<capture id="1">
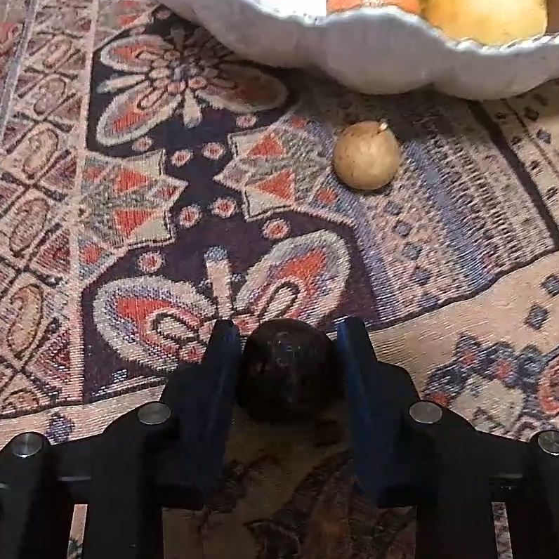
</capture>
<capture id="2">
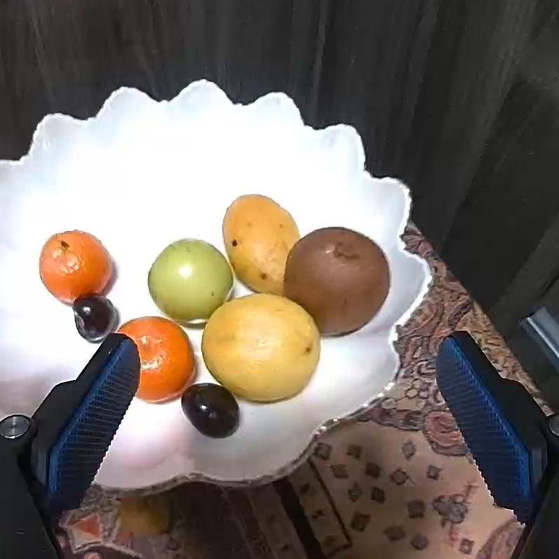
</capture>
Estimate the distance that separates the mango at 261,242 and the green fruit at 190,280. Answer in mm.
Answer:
52
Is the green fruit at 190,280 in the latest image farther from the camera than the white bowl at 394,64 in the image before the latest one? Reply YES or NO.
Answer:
YES
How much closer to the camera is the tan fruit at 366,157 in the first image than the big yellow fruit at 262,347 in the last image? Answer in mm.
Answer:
38
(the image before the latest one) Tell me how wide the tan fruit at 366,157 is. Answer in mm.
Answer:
26
